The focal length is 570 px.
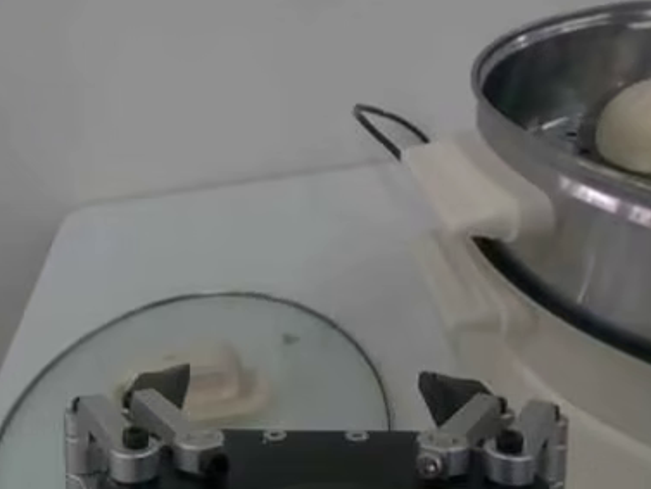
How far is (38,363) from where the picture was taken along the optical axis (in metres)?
0.443

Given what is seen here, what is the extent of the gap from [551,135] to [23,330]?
1.462 ft

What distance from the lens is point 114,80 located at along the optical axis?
57.9 cm

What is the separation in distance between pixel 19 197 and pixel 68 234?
3.43 inches

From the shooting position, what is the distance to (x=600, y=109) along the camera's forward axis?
391 millimetres

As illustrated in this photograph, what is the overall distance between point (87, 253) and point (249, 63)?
26.2cm

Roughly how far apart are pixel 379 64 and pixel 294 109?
10.4 centimetres

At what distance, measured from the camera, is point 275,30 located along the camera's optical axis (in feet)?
1.919

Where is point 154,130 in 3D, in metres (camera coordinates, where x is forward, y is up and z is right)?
(0.616, 0.126, -0.191)

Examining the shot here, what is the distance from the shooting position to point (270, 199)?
634mm

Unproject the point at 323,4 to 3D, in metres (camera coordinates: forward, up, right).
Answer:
(0.581, 0.245, -0.003)

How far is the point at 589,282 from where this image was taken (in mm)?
241

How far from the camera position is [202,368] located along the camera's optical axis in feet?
1.151

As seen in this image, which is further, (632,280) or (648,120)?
(648,120)

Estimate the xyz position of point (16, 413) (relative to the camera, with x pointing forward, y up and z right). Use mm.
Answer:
(404, -127, -231)

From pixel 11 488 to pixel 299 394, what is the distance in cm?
20.2

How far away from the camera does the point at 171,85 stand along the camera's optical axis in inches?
23.40

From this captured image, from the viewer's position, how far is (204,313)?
47.7cm

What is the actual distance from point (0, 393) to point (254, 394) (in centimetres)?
21.3

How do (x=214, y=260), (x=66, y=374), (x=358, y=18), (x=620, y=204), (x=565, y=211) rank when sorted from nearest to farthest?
(x=620, y=204), (x=565, y=211), (x=66, y=374), (x=214, y=260), (x=358, y=18)

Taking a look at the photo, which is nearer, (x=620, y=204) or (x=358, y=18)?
(x=620, y=204)

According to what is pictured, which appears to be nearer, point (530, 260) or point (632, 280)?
point (632, 280)

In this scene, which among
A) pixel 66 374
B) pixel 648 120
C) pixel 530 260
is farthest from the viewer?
pixel 66 374
